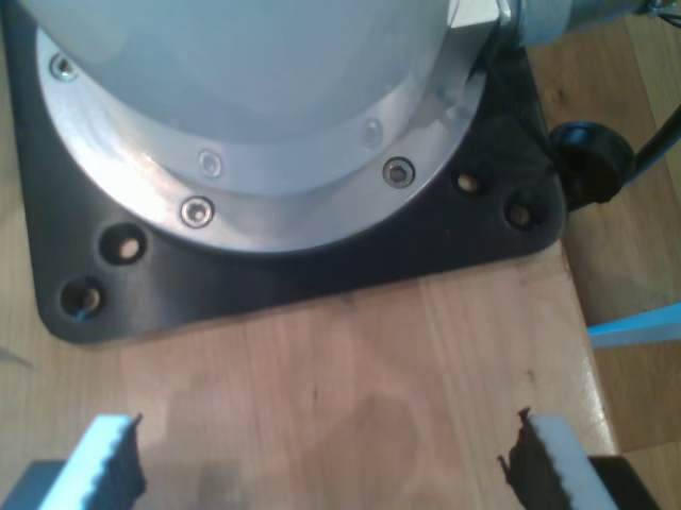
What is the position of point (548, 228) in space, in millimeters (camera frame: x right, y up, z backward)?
(57, 9, -181)

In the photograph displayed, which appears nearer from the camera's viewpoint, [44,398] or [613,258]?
[44,398]

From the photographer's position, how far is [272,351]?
0.179 metres

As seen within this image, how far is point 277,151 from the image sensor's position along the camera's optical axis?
0.111 m

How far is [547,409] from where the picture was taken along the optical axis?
178 millimetres

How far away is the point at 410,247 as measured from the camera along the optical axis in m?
0.176

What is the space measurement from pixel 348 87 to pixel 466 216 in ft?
0.311

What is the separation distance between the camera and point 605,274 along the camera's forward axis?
1039 mm

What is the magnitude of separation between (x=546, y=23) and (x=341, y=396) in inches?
4.17

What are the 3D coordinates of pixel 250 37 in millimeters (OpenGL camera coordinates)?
(-11, 26, -75)

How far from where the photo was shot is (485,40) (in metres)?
0.124

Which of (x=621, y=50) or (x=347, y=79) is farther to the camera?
(x=621, y=50)

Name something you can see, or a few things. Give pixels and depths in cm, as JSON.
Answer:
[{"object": "black base plate", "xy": [266, 272], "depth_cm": 16.8}, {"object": "round metal flange", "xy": [320, 202], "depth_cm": 14.9}, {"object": "wooden bench", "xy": [351, 381], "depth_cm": 17.8}]

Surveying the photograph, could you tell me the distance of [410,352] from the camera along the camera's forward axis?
180 mm

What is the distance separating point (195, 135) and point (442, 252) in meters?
0.091

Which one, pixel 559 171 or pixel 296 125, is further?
pixel 559 171

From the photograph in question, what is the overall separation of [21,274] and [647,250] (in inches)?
41.01

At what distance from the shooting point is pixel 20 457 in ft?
0.566
